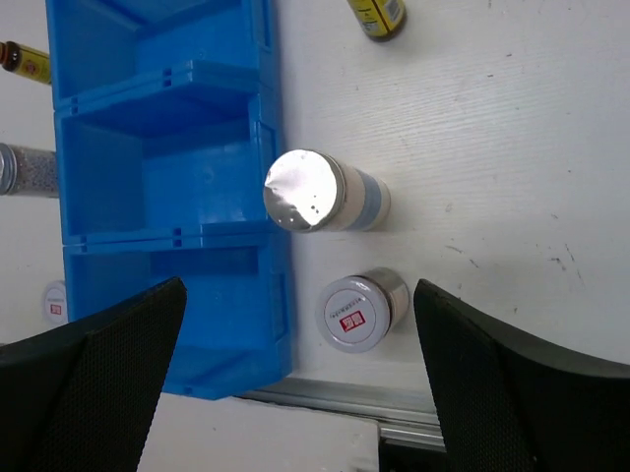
Q: Which direction and how far sideways to align the fingertips with the silver-lidded cylinder located at x=316, y=192 (millimetres)? No need to be exact. Leave out the unit. Count right as positive.
A: 6
Q: Along the viewing direction, how far away is the silver-lidded cylinder located at x=316, y=192 (millimetres)? No need to be exact. Leave out the unit.
A: 260
